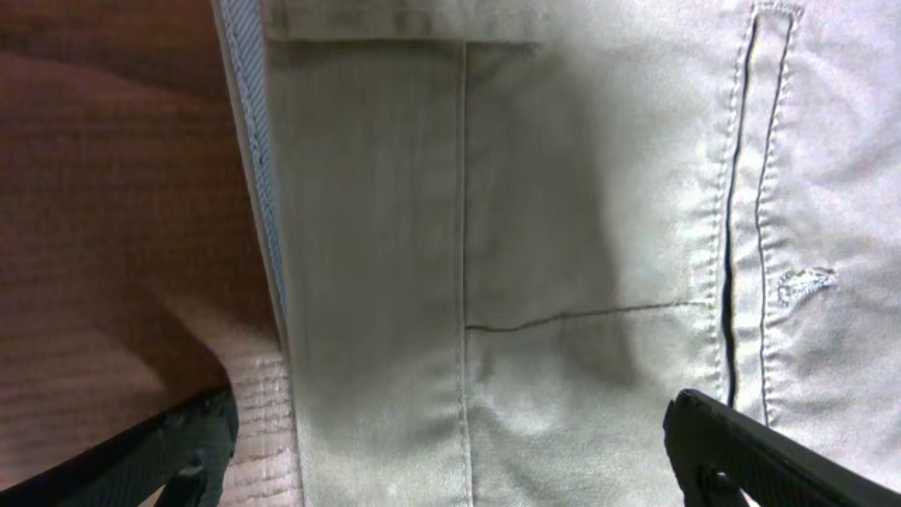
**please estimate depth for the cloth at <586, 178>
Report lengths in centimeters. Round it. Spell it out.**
eleven centimetres

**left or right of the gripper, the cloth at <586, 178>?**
right

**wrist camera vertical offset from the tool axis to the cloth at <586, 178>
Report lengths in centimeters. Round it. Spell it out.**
up by four centimetres

